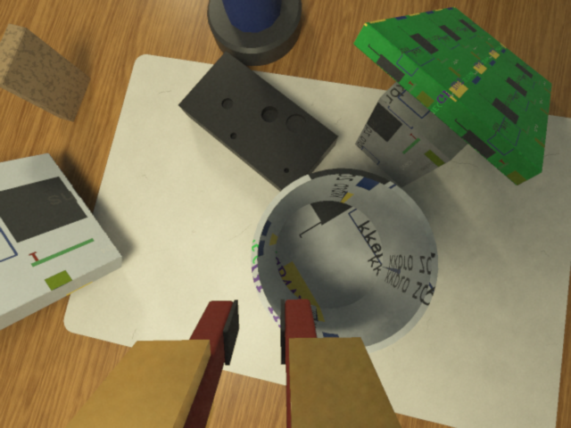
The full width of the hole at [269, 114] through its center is 1.5 cm.
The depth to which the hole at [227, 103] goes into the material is 0.3 cm.
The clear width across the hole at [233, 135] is 0.6 cm.
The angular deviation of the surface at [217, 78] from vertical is 90 deg.
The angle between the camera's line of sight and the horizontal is 83 deg.
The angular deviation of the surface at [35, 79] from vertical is 0 deg.
